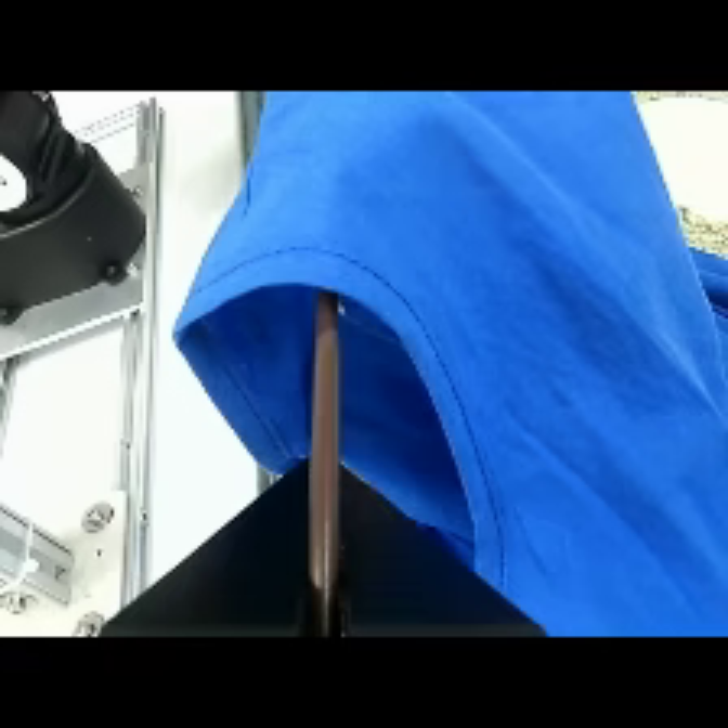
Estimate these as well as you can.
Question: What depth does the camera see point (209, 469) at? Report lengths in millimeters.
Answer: Close to 476 mm.

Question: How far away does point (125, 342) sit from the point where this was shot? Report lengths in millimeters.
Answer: Looks like 570 mm.

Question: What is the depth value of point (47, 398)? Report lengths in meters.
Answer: About 0.579 m from the camera.

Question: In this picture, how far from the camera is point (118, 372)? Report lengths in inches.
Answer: 22.0 in from the camera.

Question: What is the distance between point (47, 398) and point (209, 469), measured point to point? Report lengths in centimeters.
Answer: It's about 18.1 cm.

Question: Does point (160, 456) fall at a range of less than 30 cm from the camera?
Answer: Nope

